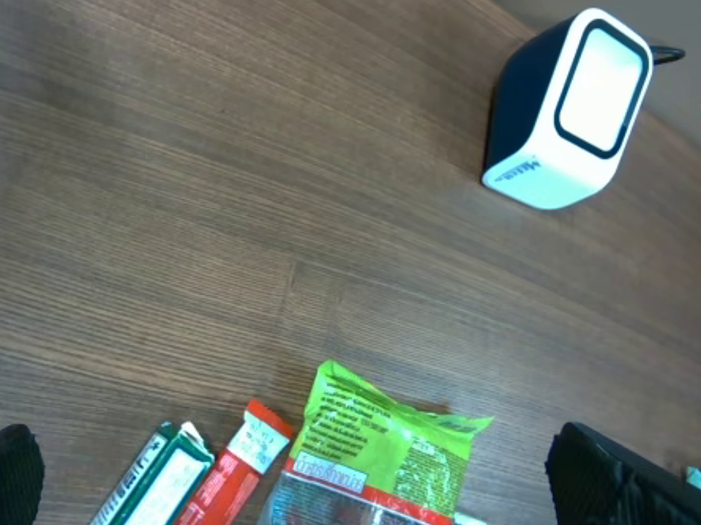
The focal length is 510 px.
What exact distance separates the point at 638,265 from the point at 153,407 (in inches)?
18.04

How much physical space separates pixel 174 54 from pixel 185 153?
0.063m

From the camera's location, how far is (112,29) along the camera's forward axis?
286mm

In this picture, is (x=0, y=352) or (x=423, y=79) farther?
(x=423, y=79)

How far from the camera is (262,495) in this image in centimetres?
29.3

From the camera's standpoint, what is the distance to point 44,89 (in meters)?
0.262

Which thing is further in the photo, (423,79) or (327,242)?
(423,79)

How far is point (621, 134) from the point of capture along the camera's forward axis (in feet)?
1.317

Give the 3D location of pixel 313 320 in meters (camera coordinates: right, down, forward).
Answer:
(-0.024, 0.037, 0.327)

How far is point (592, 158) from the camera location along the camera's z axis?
39.2cm

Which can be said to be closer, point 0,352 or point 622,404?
point 0,352

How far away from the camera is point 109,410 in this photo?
257 millimetres

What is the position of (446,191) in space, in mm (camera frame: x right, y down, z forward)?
(71, -54, 401)

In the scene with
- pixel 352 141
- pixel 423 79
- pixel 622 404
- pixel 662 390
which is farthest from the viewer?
pixel 662 390

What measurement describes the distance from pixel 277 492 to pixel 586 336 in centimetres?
30.4

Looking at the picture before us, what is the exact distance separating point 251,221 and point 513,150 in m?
0.200

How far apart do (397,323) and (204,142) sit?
0.176 meters

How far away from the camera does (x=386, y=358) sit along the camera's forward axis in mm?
351

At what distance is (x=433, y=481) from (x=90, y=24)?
1.139 feet

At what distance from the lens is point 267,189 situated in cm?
32.4

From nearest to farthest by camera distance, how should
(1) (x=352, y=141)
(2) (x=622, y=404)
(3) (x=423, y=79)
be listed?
(1) (x=352, y=141), (3) (x=423, y=79), (2) (x=622, y=404)

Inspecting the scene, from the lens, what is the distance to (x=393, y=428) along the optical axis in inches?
12.48

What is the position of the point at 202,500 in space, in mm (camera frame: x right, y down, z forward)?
(-79, 128, 265)
